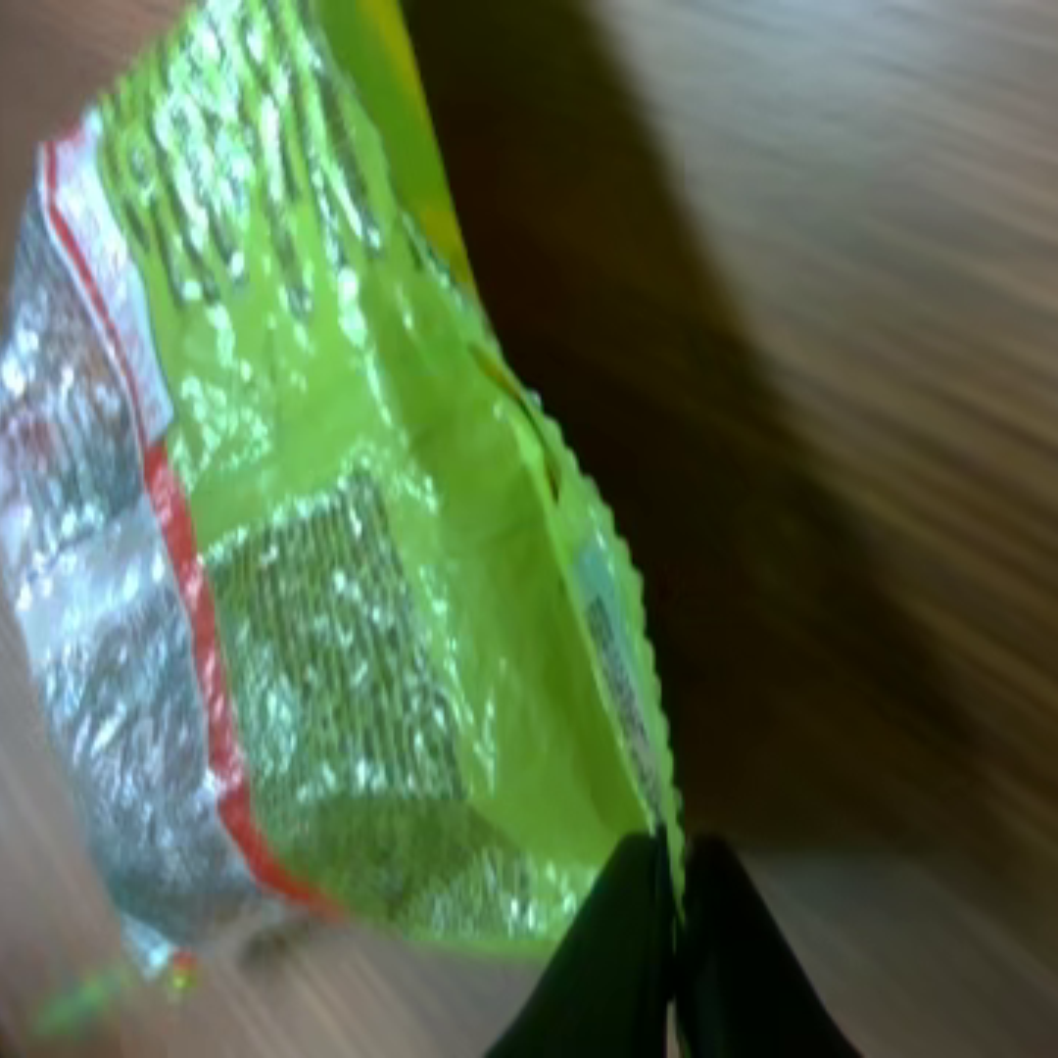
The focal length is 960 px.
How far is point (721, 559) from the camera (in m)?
0.11
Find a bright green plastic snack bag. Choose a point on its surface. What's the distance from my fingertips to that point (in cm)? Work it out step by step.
Where the fingertips would meet: pixel (673, 876), depth: about 9.5 cm
Bright green plastic snack bag: pixel (321, 583), depth: about 12.2 cm
Forward = object depth - fingertip depth = 12.2 - 9.5 = 2.7 cm
Right of the fingertips: about -4.5 cm
Down from the fingertips: about -2.8 cm
Straight-line distance = sqrt(forward^2 + right^2 + down^2) = sqrt(2.7^2 + (-4.5)^2 + (-2.8)^2) = 5.9 cm
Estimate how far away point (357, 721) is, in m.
0.12
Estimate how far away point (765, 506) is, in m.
0.11
